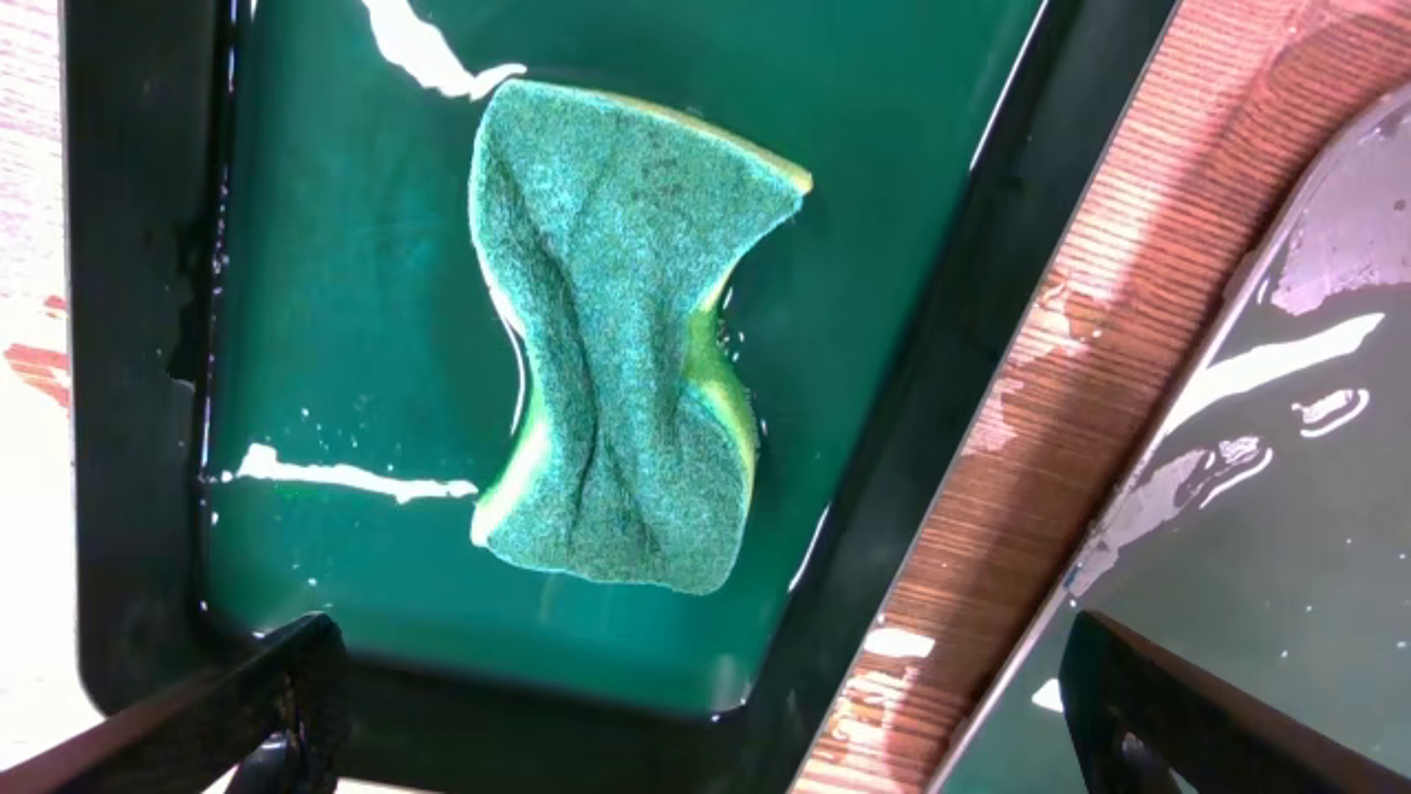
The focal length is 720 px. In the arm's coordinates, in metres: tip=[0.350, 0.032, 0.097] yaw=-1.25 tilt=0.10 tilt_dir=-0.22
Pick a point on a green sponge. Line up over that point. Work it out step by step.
Green sponge: pixel (629, 199)
Where the gripper would land: (686, 422)
Gap right in the picture ≈ -0.012 m
Gap up in the picture ≈ 0.050 m
Picture right, in the arm's axes = (cos(yaw), sin(yaw)) = (cos(-1.25), sin(-1.25)) = (0.315, -0.949)
Picture up, in the arm's axes = (-sin(yaw), cos(yaw)) = (0.949, 0.315)
Move = gap right × picture right + gap up × picture up = -0.012 × (0.315, -0.949) + 0.050 × (0.949, 0.315) = (0.044, 0.027) m
Target = tip + move = (0.350, 0.032) + (0.044, 0.027) = (0.394, 0.059) m
Length of the move = √(0.044² + 0.027²) = 0.052 m
Lined up already (within 0.02 m)? 0.052 ≥ 0.02, so no
